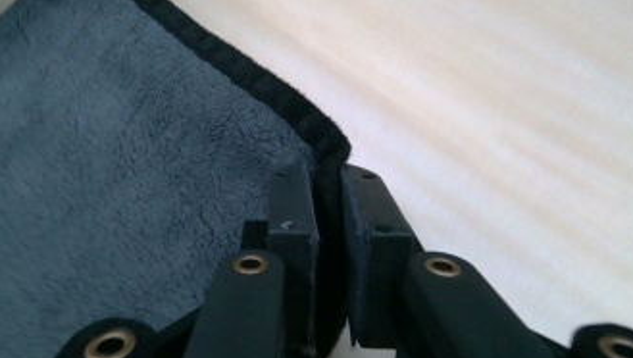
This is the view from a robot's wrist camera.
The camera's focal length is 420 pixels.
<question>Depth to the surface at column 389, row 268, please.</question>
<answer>From the viewpoint of this photo, the surface at column 389, row 268 is 7.3 cm away.</answer>
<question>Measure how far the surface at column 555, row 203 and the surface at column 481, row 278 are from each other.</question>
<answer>In the real scene, the surface at column 555, row 203 and the surface at column 481, row 278 are separated by 10.2 cm, point to point.</answer>
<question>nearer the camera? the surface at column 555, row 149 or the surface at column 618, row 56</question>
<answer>Comparing the surface at column 555, row 149 and the surface at column 618, row 56, the smaller distance from the camera belongs to the surface at column 555, row 149.</answer>
